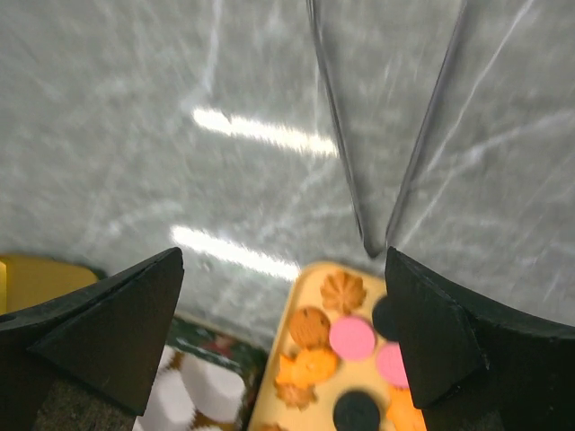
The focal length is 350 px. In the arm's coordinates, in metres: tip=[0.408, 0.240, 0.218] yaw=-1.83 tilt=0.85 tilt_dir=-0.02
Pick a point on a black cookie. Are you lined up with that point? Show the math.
Black cookie: at (356, 410)
Where the gripper would land if lowered vertically: (344, 220)
Offset right in the picture ≈ 0.015 m
Offset up in the picture ≈ -0.184 m
Picture right, in the arm's axes = (cos(yaw), sin(yaw)) = (cos(-1.83), sin(-1.83)) = (-0.256, -0.967)
Picture up, in the arm's axes = (-sin(yaw), cos(yaw)) = (0.967, -0.256)
Move = offset right × picture right + offset up × picture up = 0.015 × (-0.256, -0.967) + (-0.184) × (0.967, -0.256) = (-0.182, 0.033) m
New position = tip + move = (0.408, 0.240) + (-0.182, 0.033) = (0.226, 0.273) m
Length of the move = √((-0.182)² + 0.033²) = 0.185 m
Lined up (within 0.02 m)? 0.185 ≥ 0.02, so no
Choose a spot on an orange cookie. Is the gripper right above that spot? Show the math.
Orange cookie: at (308, 322)
Where the gripper would land if lowered vertically: (344, 220)
Offset right in the picture ≈ -0.033 m
Offset up in the picture ≈ -0.102 m
Picture right, in the arm's axes = (cos(yaw), sin(yaw)) = (cos(-1.83), sin(-1.83)) = (-0.256, -0.967)
Picture up, in the arm's axes = (-sin(yaw), cos(yaw)) = (0.967, -0.256)
Move = offset right × picture right + offset up × picture up = -0.033 × (-0.256, -0.967) + (-0.102) × (0.967, -0.256) = (-0.090, 0.058) m
New position = tip + move = (0.408, 0.240) + (-0.090, 0.058) = (0.318, 0.298) m
Length of the move = √((-0.090)² + 0.058²) = 0.107 m
Lined up (within 0.02 m)? 0.107 ≥ 0.02, so no
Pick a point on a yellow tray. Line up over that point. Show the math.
Yellow tray: at (354, 374)
Where the gripper would land if lowered vertically: (344, 220)
Offset right in the picture ≈ 0.012 m
Offset up in the picture ≈ -0.153 m
Picture right, in the arm's axes = (cos(yaw), sin(yaw)) = (cos(-1.83), sin(-1.83)) = (-0.256, -0.967)
Picture up, in the arm's axes = (-sin(yaw), cos(yaw)) = (0.967, -0.256)
Move = offset right × picture right + offset up × picture up = 0.012 × (-0.256, -0.967) + (-0.153) × (0.967, -0.256) = (-0.151, 0.028) m
New position = tip + move = (0.408, 0.240) + (-0.151, 0.028) = (0.257, 0.268) m
Length of the move = √((-0.151)² + 0.028²) = 0.154 m
Already lined up (within 0.02 m)? 0.154 ≥ 0.02, so no
